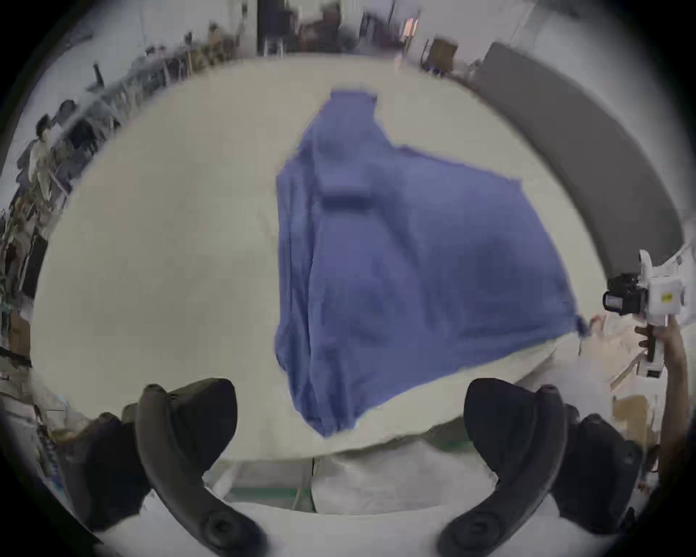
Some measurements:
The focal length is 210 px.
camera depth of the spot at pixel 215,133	306mm.
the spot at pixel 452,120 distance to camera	512mm.
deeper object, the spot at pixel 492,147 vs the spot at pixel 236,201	The spot at pixel 492,147.
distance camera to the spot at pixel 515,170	470mm.
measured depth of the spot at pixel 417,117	448mm.
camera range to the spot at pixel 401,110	451mm.
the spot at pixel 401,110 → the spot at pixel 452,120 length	220mm.
